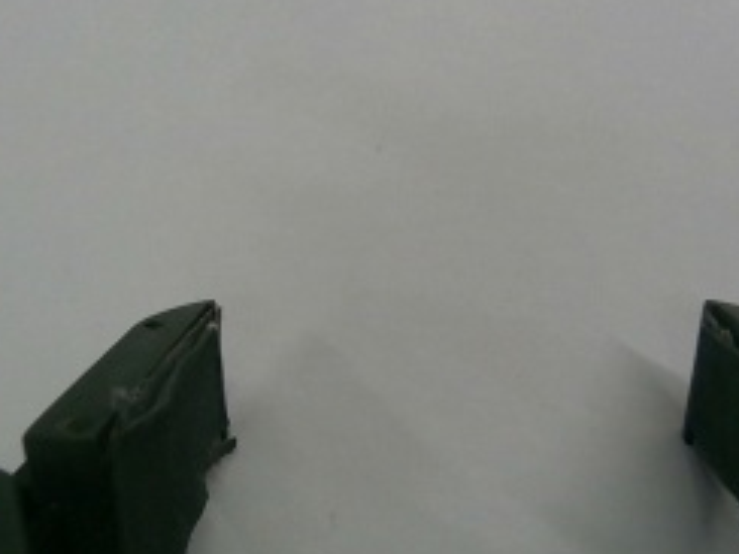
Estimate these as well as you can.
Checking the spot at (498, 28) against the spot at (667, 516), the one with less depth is the spot at (667, 516).
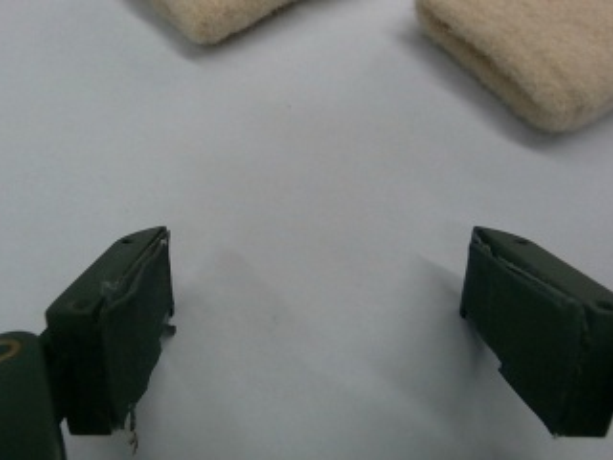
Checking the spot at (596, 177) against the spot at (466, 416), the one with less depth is the spot at (466, 416).
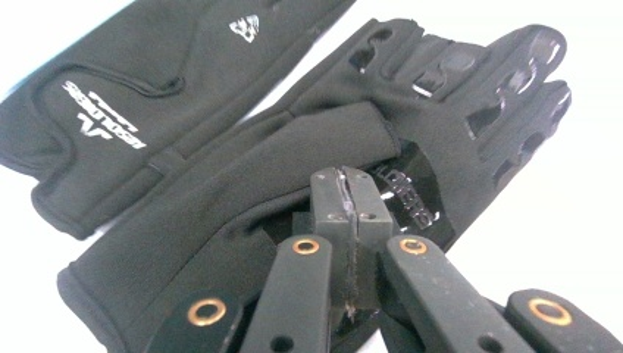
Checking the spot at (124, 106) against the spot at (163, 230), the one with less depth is the spot at (163, 230).
